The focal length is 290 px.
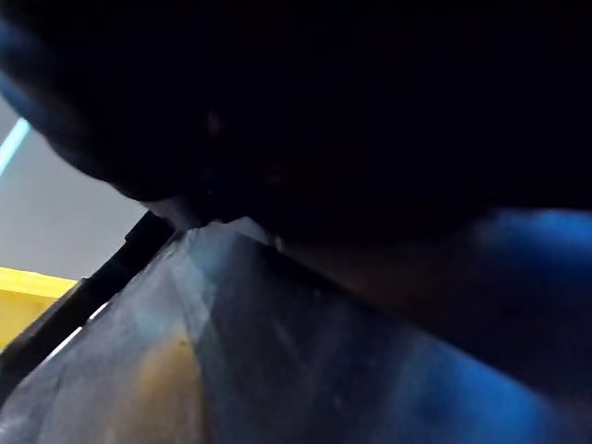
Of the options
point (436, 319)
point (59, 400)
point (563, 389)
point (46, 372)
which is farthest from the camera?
point (46, 372)

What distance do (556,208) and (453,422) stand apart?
5.6 cm

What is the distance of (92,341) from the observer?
0.356ft

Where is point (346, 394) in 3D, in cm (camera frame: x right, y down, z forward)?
(1.7, 4.0, 7.3)

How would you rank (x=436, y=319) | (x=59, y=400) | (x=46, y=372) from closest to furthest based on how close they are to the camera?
(x=436, y=319)
(x=59, y=400)
(x=46, y=372)

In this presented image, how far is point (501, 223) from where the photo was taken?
6.7 cm

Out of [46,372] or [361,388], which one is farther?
[46,372]

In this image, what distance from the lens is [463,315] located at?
0.065 m

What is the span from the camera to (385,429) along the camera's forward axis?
7.3 cm

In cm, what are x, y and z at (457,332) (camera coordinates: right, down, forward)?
(4.0, 2.2, 6.6)

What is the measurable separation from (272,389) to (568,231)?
0.086m

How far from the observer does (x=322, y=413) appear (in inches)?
3.16

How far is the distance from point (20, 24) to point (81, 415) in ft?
0.413

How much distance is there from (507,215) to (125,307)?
12.8 cm

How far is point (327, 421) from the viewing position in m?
0.080

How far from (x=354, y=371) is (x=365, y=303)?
1.7cm

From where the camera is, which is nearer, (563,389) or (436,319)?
(563,389)

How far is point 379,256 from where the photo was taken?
7.9 cm

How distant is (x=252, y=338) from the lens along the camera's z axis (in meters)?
0.112

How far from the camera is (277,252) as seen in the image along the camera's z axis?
0.096m

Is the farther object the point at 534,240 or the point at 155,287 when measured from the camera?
the point at 155,287

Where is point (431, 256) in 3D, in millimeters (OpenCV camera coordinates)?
(37, 5, 72)

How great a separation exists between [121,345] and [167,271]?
5.9cm
